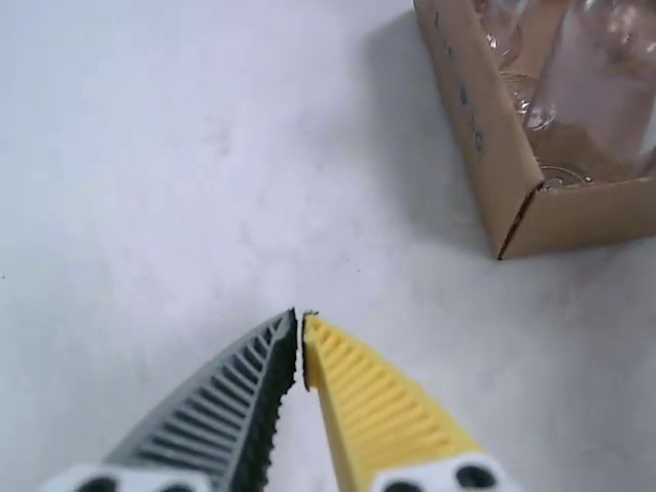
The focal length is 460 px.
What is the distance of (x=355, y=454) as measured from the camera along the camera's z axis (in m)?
0.09

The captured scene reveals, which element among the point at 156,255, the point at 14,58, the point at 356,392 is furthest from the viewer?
the point at 14,58

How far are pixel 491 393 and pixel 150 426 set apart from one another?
122 millimetres

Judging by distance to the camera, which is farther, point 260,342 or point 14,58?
point 14,58

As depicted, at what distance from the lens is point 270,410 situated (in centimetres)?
10.3

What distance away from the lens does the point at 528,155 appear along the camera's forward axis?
15.2 cm

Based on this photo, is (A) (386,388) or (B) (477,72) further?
(B) (477,72)

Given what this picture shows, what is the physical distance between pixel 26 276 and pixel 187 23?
182 mm

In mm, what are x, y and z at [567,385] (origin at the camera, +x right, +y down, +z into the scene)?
(84, 49, 163)

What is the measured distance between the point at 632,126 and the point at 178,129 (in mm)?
221

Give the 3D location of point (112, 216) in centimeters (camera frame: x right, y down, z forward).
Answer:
(-11.1, -1.6, 23.6)

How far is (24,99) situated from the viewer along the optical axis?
0.29 m

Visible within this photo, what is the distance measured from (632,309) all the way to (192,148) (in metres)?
0.21

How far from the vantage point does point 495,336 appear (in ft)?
0.57

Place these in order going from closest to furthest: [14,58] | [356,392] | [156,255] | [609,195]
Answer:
[356,392]
[609,195]
[156,255]
[14,58]

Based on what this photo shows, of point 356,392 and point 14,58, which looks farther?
point 14,58

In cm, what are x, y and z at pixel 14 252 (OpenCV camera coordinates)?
(-16.0, 0.3, 23.6)

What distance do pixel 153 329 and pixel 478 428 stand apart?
0.14 m

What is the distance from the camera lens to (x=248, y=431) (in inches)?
3.54

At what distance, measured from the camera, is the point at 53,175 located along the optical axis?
256mm

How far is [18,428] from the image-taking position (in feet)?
0.63

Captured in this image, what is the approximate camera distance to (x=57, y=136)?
0.885 ft

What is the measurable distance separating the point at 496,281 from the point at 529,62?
4.76 inches
